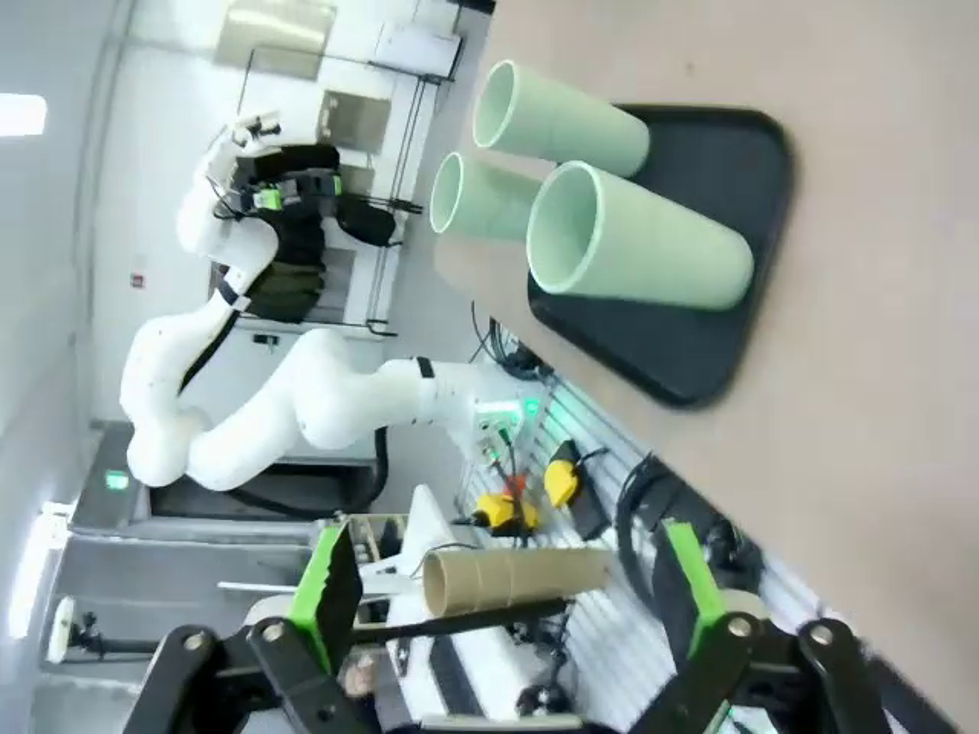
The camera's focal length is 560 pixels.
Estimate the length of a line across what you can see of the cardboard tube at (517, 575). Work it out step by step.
Actual span ≈ 7.2 cm
Endpoints: (516, 549), (519, 603)
Span in the image = √((519 - 516)² + (603 - 549)²) = 54 px
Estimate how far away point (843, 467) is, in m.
0.313
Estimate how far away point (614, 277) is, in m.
0.338
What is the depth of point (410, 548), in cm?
130.8
